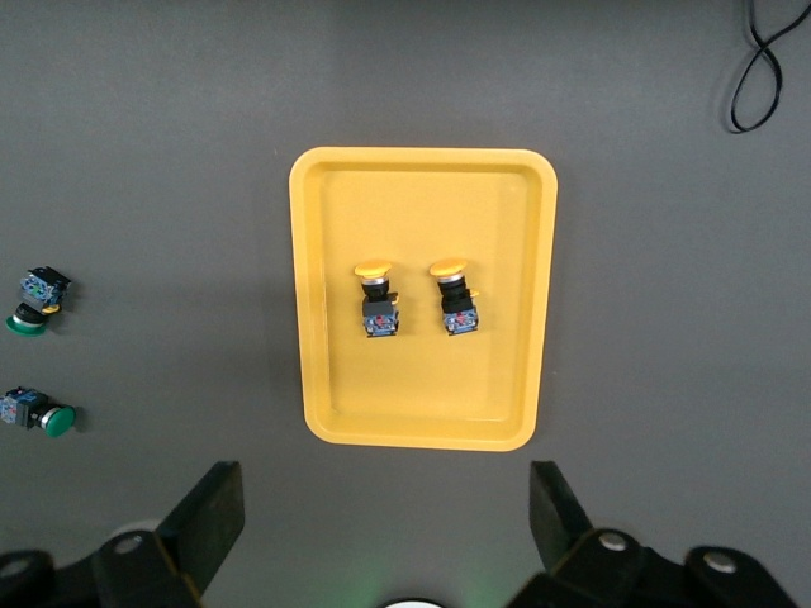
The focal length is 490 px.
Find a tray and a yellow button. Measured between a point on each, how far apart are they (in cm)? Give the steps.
Tray: at (423, 386), depth ≈ 58.1 cm
Yellow button: at (373, 269), depth ≈ 51.1 cm
Gap across the image ≈ 14.5 cm
Depth gap = 58.1 - 51.1 = 7.0 cm
Straight-line distance = √(gap across the image² + depth gap²) = √(14.5² + 7.0²) = 16.1 cm
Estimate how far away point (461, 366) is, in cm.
56.9
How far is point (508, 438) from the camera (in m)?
0.563
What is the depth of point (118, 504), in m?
0.675
